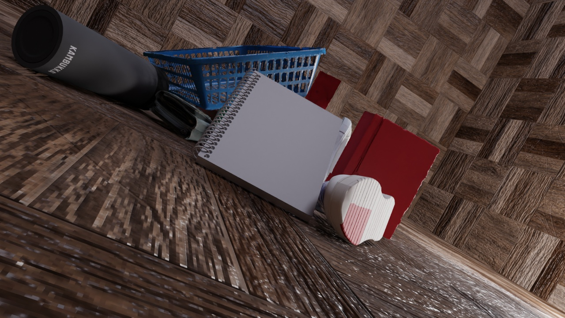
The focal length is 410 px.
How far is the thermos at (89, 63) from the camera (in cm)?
61.7
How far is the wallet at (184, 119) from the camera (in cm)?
72.3
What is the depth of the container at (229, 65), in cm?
81.1
